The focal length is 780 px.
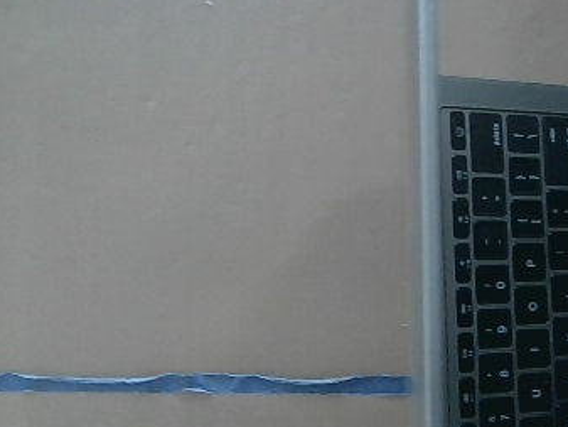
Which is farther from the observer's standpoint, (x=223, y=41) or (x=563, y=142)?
(x=223, y=41)

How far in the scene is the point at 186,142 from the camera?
408 millimetres

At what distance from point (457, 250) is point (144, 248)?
161mm

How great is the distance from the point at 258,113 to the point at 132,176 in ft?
0.23

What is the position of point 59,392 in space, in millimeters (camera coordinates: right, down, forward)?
(-108, 87, 393)

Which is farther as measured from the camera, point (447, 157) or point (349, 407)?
point (349, 407)

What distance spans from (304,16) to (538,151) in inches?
5.72

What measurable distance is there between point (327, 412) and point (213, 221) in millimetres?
111

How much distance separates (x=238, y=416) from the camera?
386mm

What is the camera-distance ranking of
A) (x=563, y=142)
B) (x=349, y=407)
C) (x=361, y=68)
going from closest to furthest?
(x=563, y=142) → (x=349, y=407) → (x=361, y=68)

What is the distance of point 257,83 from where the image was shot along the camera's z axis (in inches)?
16.15

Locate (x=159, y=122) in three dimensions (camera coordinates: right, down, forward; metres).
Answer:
(-0.063, -0.046, 0.410)

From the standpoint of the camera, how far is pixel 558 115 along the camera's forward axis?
13.79 inches

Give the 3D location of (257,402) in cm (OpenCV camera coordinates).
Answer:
(-1.3, 9.3, 38.7)

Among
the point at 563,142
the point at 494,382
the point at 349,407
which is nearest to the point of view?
the point at 494,382

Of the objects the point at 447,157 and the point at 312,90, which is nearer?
the point at 447,157

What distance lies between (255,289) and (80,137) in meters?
0.12

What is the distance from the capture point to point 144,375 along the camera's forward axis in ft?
1.29

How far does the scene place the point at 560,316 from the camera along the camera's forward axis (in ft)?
1.10

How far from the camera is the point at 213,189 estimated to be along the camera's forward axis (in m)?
0.40

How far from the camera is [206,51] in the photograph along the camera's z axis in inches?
16.29

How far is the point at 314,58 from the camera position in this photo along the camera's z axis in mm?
411
